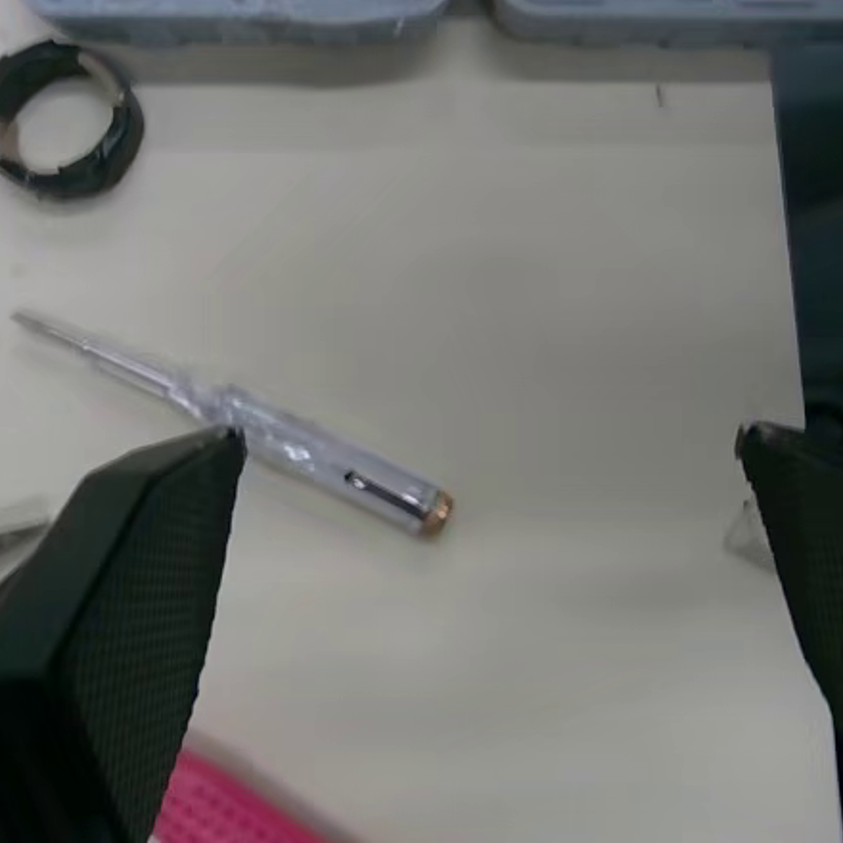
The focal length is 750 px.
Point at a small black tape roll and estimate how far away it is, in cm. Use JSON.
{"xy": [56, 115], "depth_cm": 21.2}
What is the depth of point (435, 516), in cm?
20.1
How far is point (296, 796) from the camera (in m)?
0.200
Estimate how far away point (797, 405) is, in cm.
21.2
